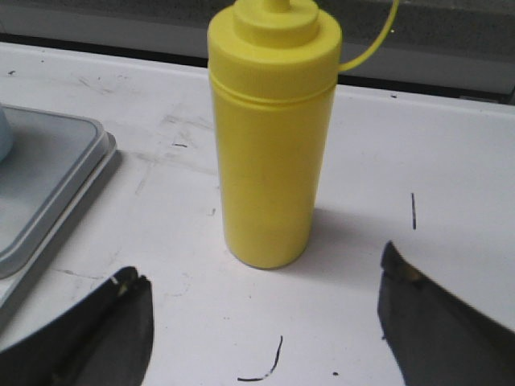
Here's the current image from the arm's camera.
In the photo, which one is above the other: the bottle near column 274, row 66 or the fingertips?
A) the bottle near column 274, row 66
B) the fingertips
A) the bottle near column 274, row 66
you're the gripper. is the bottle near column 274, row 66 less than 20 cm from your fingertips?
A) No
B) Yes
B) Yes
